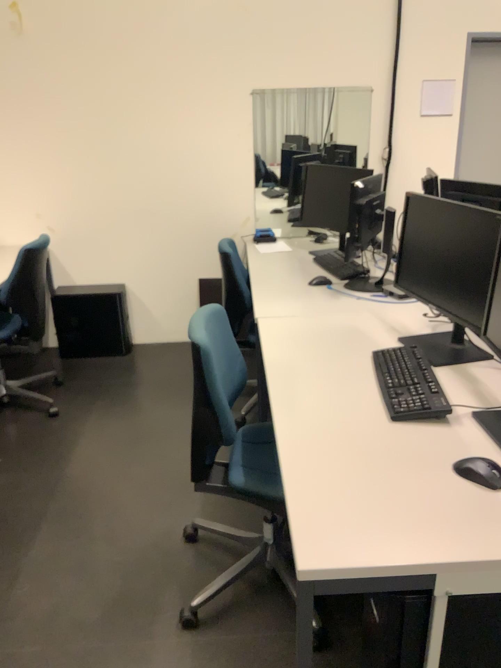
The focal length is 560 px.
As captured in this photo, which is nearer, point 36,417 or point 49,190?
point 36,417

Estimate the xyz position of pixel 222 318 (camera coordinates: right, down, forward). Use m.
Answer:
(-0.09, -0.03, 1.83)

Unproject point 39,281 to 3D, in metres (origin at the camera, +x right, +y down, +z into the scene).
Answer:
(-1.09, -0.23, 2.90)

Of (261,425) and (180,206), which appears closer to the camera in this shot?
(261,425)

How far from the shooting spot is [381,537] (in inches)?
43.2

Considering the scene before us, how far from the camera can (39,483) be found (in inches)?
98.7

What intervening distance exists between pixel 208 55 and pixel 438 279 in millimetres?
2362

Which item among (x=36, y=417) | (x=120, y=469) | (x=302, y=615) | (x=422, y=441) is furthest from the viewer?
(x=36, y=417)

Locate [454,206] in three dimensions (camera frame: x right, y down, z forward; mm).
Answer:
(647, -381, 1771)

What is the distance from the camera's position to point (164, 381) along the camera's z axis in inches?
137

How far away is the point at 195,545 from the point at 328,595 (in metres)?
0.58

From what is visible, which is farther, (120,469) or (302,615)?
(120,469)

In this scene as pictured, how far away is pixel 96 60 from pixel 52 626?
307 centimetres

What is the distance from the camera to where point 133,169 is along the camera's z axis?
3.65 metres

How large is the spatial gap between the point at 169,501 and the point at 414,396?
1.23m

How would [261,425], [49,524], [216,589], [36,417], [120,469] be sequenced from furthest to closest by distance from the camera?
[36,417]
[120,469]
[49,524]
[261,425]
[216,589]

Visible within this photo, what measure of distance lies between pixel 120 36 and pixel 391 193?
1.99 metres

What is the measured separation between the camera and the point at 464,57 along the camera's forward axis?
12.1 feet

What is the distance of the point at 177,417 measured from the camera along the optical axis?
3.04 metres

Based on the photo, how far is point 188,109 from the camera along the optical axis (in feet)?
11.6

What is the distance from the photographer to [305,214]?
347 centimetres

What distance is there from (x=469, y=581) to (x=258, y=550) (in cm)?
103

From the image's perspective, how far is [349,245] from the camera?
327 cm
